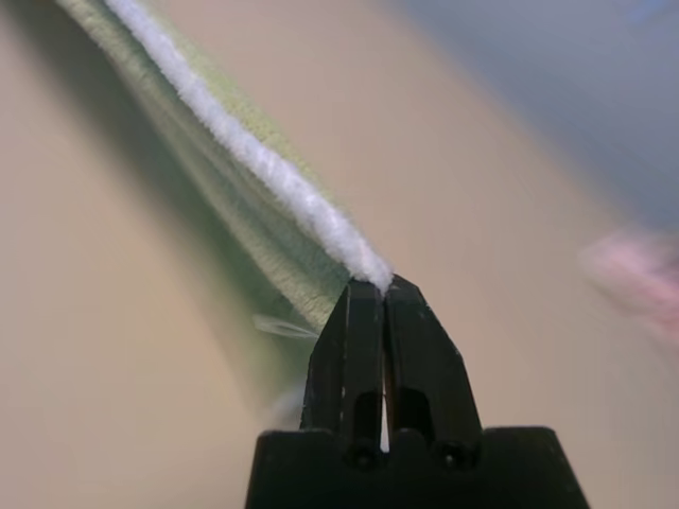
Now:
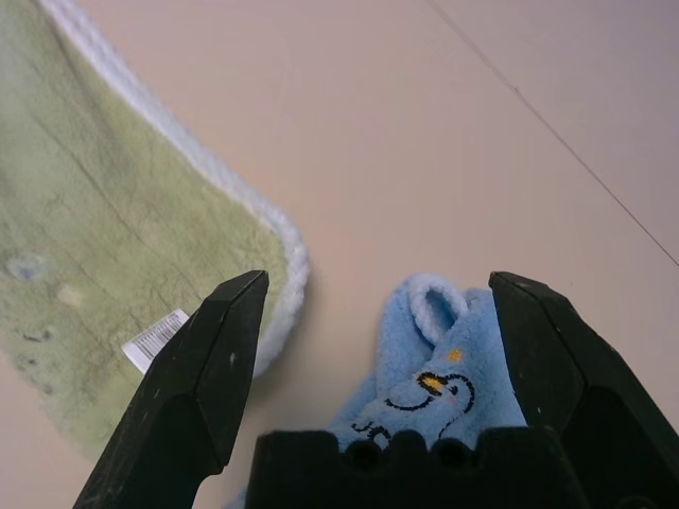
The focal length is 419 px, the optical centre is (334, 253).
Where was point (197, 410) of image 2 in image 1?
on the gripper
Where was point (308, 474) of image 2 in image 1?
on the gripper
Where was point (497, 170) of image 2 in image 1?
hidden
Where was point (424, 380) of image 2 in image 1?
out of view
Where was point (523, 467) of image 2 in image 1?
on the gripper
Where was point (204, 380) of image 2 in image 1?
on the gripper
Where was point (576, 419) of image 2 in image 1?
on the gripper
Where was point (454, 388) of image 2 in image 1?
out of view
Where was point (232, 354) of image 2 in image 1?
on the gripper
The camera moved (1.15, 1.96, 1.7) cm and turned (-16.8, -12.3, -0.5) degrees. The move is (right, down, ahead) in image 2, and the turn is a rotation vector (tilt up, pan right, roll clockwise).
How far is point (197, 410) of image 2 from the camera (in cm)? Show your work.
In image 1: it moves with the camera, so can't triangulate
Depth by eye: about 7.6 cm
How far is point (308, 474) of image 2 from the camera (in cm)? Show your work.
In image 1: it moves with the camera, so can't triangulate
Depth by eye: about 5.8 cm
